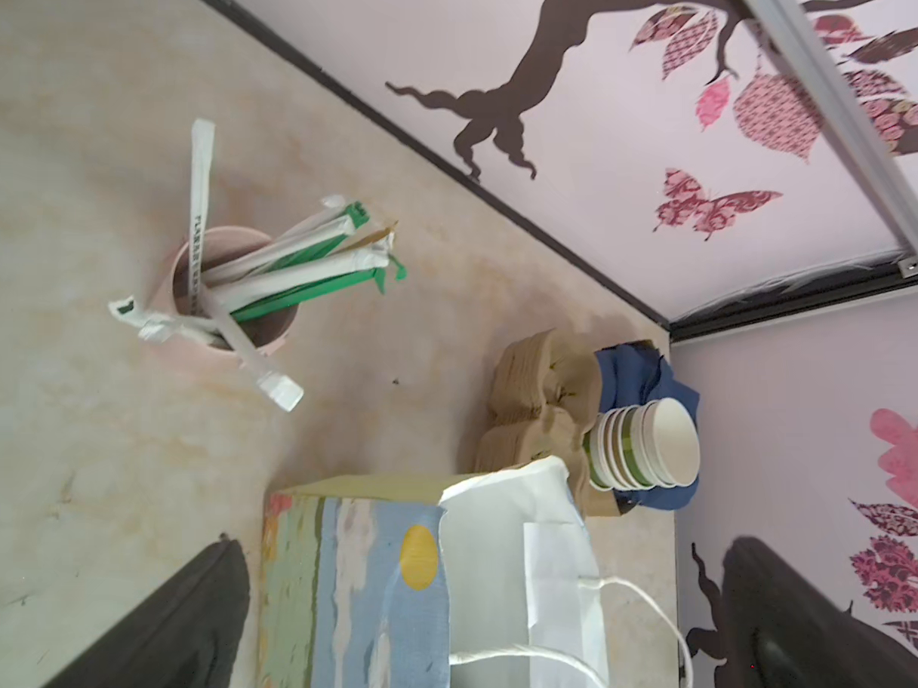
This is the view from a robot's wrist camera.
(1) Please estimate how far the bag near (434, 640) lies ahead of the gripper tips along its pointing axis.
Solution: 3.2 in
(2) how do i move the hand so it points straight at the bag, left/right and up/down
Solution: 0.8 in left and 6.3 in down
